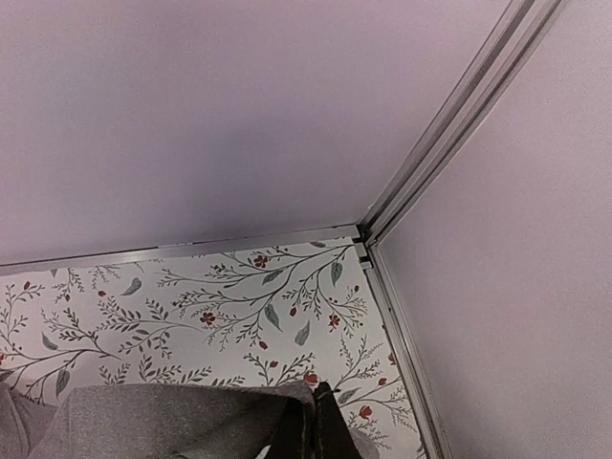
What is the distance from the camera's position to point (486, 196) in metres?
0.290

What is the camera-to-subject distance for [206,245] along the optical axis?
0.374 m

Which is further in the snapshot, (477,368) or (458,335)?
(458,335)

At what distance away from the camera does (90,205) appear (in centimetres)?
26.2

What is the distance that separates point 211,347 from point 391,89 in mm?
304

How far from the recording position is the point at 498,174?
0.272 m

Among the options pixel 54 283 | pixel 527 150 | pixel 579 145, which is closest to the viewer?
pixel 579 145

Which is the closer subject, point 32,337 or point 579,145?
point 579,145

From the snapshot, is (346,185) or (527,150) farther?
(346,185)

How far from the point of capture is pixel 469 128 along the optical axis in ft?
0.958

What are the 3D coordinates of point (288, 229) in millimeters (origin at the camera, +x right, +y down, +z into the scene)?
(-24, 2, 410)

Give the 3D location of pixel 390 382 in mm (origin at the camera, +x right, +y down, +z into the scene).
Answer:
(96, 181, 342)

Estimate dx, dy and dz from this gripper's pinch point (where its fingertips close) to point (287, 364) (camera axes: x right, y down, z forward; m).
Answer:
(-0.023, 0.093, 0.233)

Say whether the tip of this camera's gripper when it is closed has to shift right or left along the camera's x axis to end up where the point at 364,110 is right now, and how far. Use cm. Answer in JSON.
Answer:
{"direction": "right", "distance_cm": 4.9}

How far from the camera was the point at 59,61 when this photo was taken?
14.4 cm

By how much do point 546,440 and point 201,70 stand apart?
16.94 inches

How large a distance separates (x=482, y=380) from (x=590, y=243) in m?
0.190

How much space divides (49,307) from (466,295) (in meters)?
0.464

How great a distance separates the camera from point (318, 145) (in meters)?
0.298

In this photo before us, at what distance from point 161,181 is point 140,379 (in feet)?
0.649

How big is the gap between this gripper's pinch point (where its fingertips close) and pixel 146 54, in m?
0.206

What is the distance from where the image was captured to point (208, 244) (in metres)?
0.376

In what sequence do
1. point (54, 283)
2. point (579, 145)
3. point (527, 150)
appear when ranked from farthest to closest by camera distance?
1. point (54, 283)
2. point (527, 150)
3. point (579, 145)

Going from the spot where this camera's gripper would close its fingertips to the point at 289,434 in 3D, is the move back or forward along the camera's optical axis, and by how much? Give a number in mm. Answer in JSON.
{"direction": "back", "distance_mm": 29}

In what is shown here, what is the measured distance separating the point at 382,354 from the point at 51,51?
0.420 m

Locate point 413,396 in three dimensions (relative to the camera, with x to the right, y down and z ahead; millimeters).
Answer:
(126, 200, 339)

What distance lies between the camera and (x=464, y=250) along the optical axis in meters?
0.324
